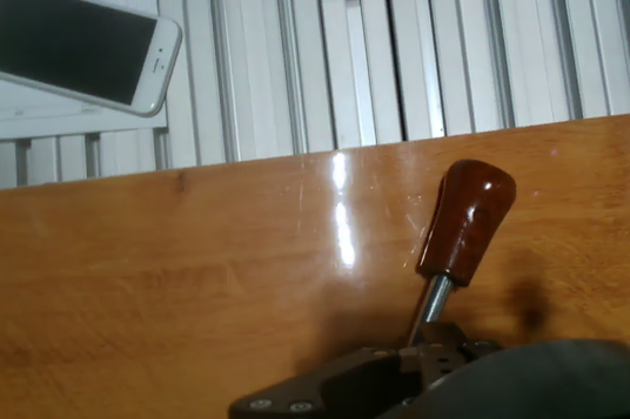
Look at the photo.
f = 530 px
Give your best guess for how wide the knob is. Use cm.
Answer: 3.7 centimetres
What's the overall length of the knob (cm)?
Answer: 6.9 centimetres
Is the phone or the knob the nearer one?
Answer: the knob
Find the distance between the phone located at (72, 49) and the knob located at (468, 221). Use cm.
Answer: 27.6 centimetres
